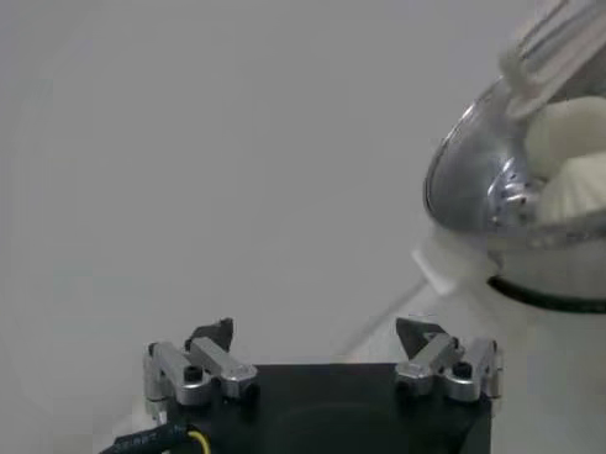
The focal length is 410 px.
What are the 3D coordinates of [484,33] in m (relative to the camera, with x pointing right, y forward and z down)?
(0.244, 0.558, -0.260)

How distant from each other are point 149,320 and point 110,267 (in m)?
0.106

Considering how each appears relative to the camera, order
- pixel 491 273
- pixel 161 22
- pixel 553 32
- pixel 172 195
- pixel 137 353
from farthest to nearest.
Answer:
pixel 137 353
pixel 172 195
pixel 161 22
pixel 553 32
pixel 491 273

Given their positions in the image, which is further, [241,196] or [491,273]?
[241,196]

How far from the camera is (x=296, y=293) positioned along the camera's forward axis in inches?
25.81

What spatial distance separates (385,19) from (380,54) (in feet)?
0.146

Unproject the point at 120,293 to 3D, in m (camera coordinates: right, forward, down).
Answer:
(-0.291, 0.634, 0.105)

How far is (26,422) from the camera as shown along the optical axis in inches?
27.08

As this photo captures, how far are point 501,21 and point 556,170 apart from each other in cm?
31.2

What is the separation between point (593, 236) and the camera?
209mm

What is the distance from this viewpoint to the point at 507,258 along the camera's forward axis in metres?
0.259

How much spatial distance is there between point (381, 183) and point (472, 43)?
22.1 centimetres

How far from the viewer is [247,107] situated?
22.48 inches

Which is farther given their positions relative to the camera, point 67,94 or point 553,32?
point 67,94

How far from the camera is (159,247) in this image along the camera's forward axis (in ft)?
2.027

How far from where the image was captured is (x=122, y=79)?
1.799 ft

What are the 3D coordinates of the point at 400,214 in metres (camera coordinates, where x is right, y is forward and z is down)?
(0.148, 0.630, -0.019)

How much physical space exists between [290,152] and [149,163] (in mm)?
204

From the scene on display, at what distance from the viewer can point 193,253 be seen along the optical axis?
624mm

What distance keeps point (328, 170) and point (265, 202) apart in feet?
0.343

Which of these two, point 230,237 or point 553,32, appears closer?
point 553,32

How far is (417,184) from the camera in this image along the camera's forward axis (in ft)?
2.029

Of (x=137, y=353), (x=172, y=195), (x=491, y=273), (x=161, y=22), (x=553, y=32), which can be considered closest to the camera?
(x=491, y=273)
